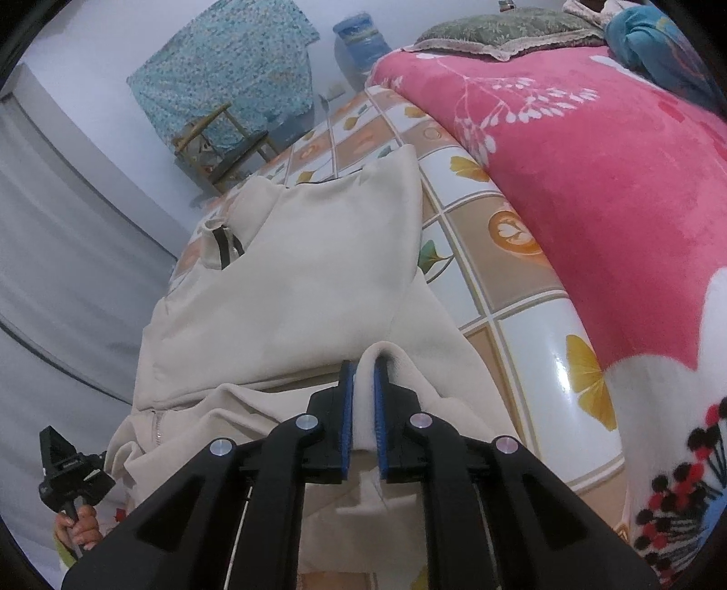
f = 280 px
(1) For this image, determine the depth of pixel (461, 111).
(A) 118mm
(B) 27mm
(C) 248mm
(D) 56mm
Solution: C
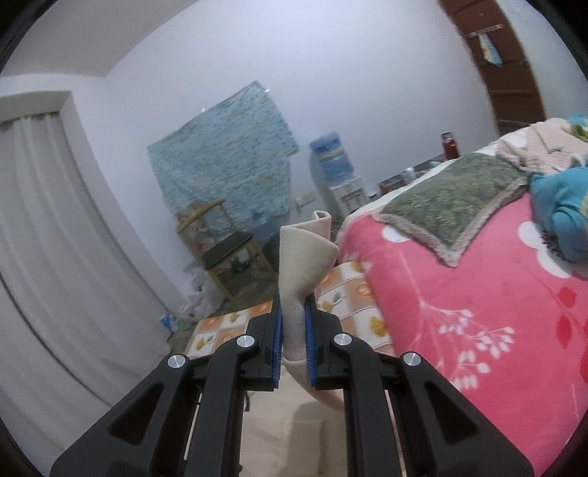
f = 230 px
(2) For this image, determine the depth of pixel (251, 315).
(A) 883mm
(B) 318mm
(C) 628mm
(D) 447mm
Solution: C
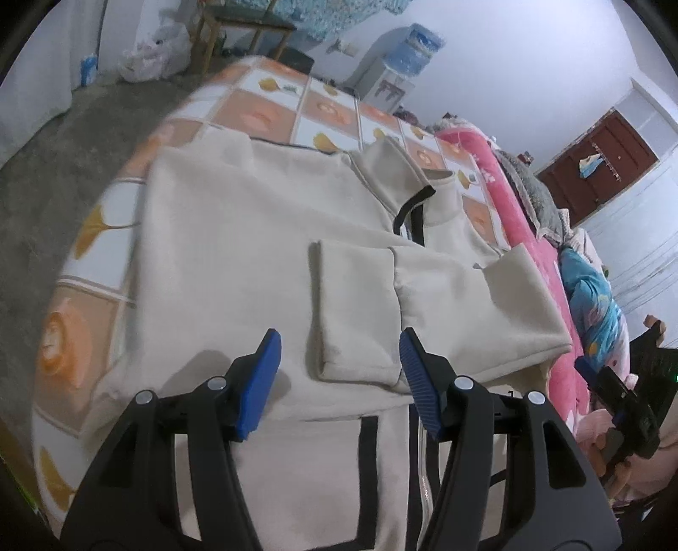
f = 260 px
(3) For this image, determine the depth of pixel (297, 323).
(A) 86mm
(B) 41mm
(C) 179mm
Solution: C
